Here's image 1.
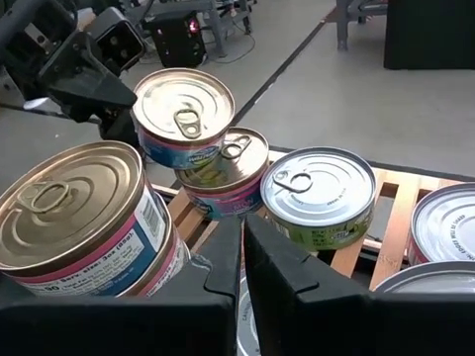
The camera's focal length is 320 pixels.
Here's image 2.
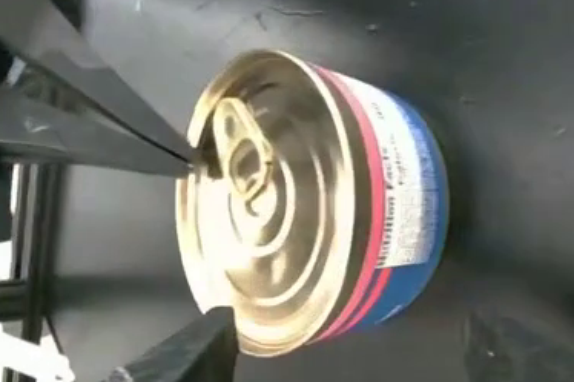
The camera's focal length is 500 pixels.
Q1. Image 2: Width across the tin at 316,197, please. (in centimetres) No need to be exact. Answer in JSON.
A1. {"estimate_cm": 9}

